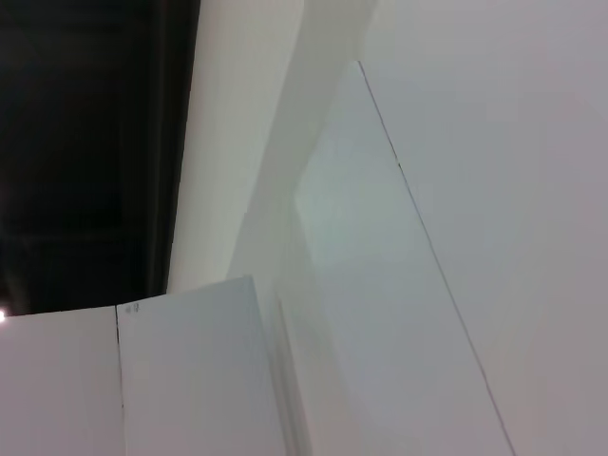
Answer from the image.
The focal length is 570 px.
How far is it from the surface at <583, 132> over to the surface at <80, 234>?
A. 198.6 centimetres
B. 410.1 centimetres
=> B
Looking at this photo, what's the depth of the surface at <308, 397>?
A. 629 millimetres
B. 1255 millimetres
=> B
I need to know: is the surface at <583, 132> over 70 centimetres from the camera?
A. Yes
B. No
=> B
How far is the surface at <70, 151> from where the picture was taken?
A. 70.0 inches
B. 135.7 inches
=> B
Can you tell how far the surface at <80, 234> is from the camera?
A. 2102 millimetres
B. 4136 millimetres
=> B
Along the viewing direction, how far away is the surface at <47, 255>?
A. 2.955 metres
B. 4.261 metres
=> B
